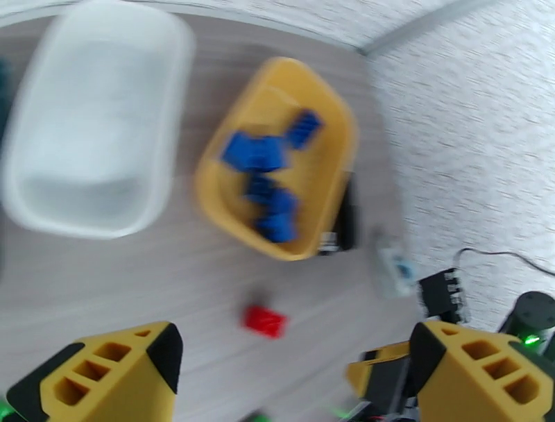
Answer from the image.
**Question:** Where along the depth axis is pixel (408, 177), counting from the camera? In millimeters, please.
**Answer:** ~616 millimeters

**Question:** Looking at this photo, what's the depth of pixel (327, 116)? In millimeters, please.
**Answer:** ~420 millimeters

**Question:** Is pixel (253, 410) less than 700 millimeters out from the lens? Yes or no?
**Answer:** yes

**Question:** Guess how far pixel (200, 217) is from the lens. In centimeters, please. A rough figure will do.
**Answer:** ~33 centimeters

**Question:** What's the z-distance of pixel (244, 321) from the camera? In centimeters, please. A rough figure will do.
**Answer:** ~34 centimeters

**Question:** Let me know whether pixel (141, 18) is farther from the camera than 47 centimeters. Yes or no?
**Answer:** no

